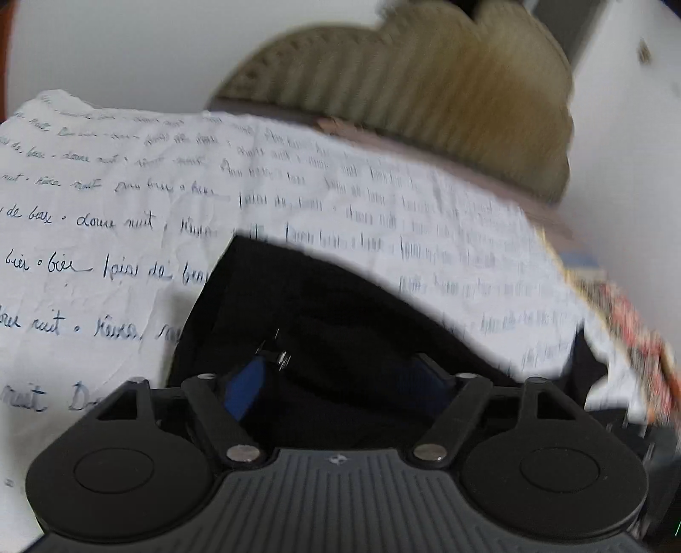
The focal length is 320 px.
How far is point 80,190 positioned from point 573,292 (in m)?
1.037

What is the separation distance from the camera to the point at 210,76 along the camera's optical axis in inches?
27.94

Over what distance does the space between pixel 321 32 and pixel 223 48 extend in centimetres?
27.6

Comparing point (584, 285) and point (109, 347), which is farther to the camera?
point (584, 285)

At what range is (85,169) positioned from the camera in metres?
0.290

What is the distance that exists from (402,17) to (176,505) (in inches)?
43.14

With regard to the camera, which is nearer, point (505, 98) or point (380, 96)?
point (380, 96)

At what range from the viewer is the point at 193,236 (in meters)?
0.301

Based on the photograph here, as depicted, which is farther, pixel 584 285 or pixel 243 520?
pixel 584 285

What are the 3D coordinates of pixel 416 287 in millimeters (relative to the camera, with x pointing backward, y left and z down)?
(-388, -98, 6)

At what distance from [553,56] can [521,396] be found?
5.271 ft

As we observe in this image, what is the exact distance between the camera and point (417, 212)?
53.9 centimetres

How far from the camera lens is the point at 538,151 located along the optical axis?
1334mm

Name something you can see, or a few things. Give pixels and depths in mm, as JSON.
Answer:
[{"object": "sheet", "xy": [106, 213], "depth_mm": 268}]

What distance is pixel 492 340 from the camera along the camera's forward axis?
1.234 ft

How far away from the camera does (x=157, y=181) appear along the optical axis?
0.330 m

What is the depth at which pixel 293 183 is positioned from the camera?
43.8 cm

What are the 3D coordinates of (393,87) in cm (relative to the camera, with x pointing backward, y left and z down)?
(-88.5, -18.0, -63.6)
